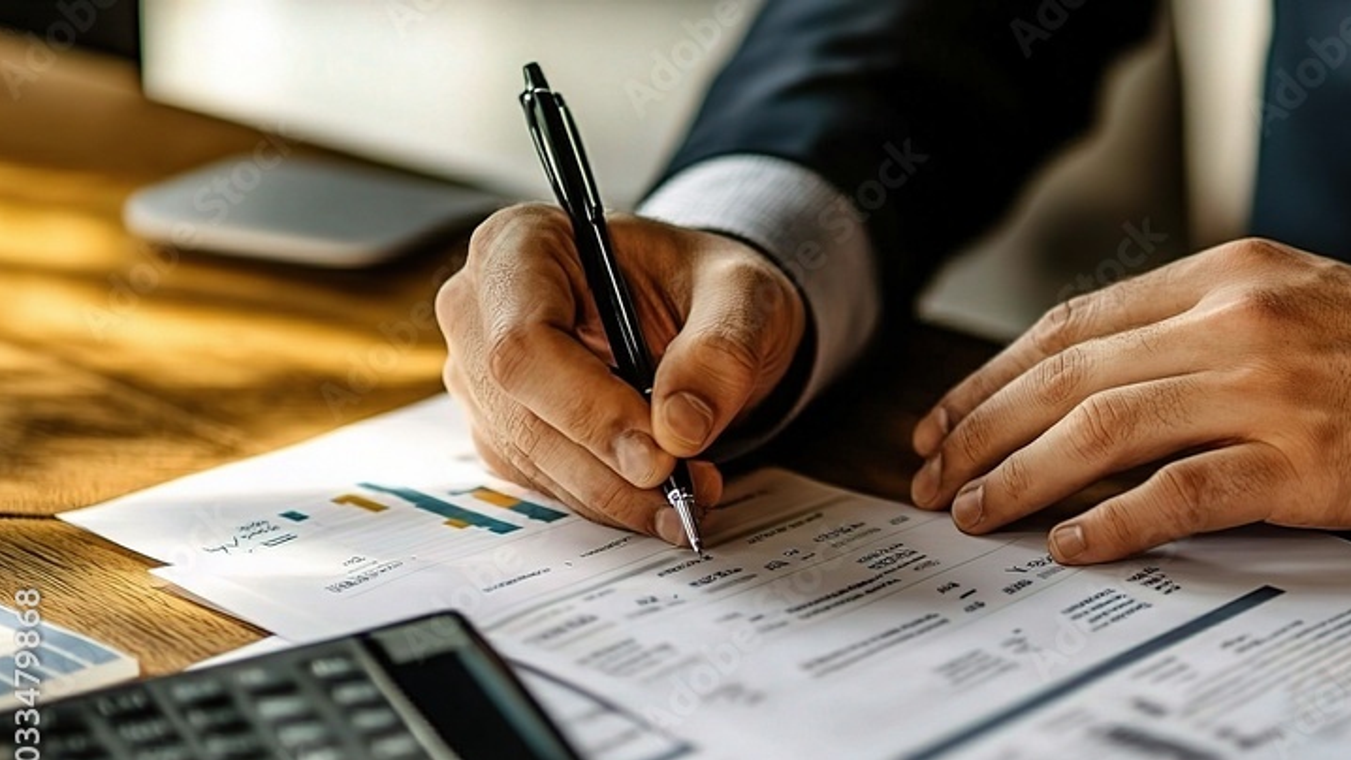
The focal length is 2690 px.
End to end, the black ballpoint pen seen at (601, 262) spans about 13.0 cm.
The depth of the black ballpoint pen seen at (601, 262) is 67.5 cm.
